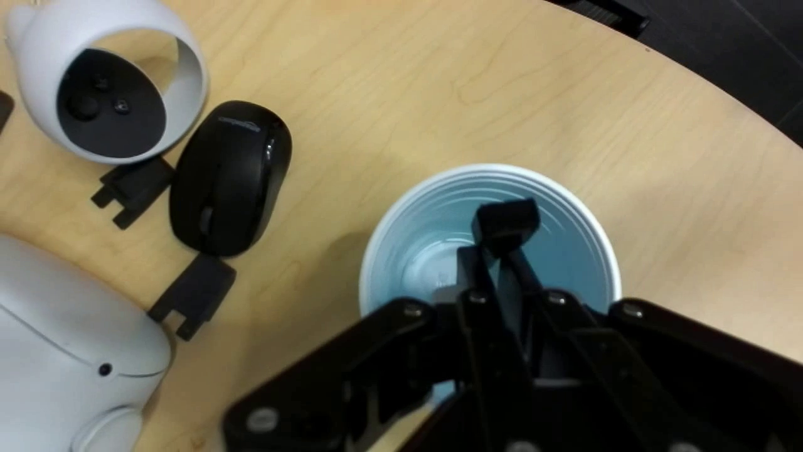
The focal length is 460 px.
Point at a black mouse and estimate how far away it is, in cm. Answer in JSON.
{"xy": [233, 165], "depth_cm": 26.8}
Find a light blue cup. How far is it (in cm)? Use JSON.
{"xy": [575, 264], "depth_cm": 18.0}
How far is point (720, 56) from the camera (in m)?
1.095
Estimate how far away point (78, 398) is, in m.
0.204
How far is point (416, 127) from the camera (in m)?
0.305
